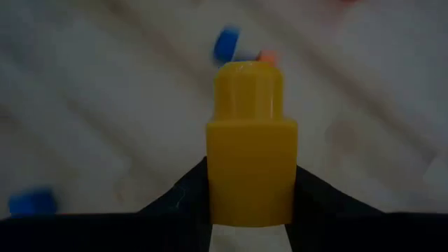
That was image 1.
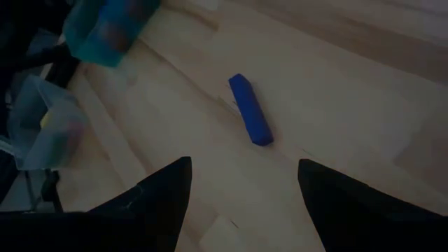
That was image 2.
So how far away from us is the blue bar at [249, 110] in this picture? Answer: The estimated depth of the blue bar at [249, 110] from the camera is 22.2 centimeters.
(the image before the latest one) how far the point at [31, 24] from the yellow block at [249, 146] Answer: The estimated distance from the yellow block at [249, 146] to the point at [31, 24] is 33.3 centimeters.
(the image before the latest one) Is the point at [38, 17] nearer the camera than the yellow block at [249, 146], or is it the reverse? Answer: Looking at the point at [38, 17] and the yellow block at [249, 146], the camera sits closer to the yellow block at [249, 146].
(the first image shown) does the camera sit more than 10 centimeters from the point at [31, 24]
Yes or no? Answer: yes
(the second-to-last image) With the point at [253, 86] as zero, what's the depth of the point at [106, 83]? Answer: The depth of the point at [106, 83] exceeds that of the point at [253, 86] by 19.1 centimeters.
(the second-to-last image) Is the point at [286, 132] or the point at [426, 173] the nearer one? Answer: In the depth comparison of the point at [286, 132] and the point at [426, 173], the closer one is the point at [286, 132].
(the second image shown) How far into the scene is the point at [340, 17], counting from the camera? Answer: Looking through the camera, the point at [340, 17] is about 21.7 centimeters away.
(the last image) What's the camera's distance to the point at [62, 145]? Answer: The distance between the lens and the point at [62, 145] is 41.6 centimeters.
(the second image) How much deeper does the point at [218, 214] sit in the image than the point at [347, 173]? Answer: Subtracting the depth of the point at [347, 173] from that of the point at [218, 214] gives 5.5 centimeters.
